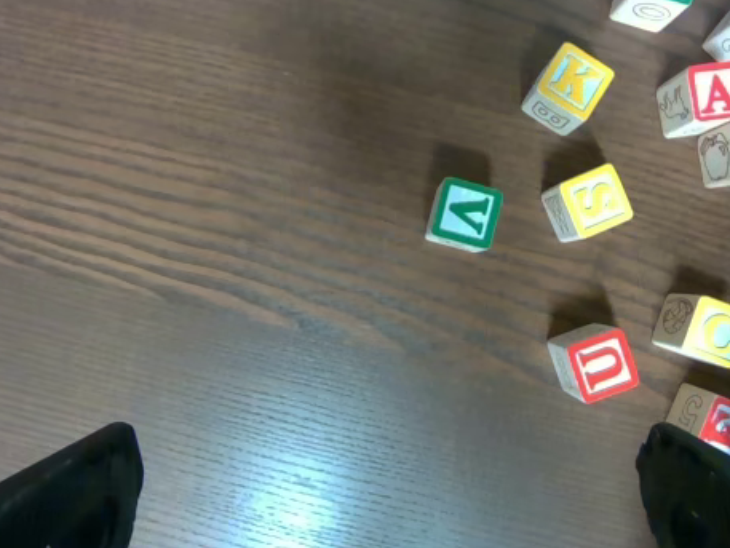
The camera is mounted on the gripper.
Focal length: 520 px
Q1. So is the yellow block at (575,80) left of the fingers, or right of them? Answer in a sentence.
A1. To bring the tool in line with the yellow block at (575,80), nudge it right.

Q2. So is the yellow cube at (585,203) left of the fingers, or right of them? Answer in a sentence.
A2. To bring the tool in line with the yellow cube at (585,203), nudge it right.

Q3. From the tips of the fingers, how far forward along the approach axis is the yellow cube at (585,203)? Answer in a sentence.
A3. Depth-wise, along the approach, the yellow cube at (585,203) lies in front of the fingers by 17.6cm.

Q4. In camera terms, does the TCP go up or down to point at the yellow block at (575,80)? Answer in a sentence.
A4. Judging by the wrist camera, the tool tip reaches alignment with the yellow block at (575,80) by moving up.

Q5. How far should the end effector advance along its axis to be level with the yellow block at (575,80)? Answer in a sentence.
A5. The approach-axis offset between the TCP and the yellow block at (575,80) is 20.4cm.

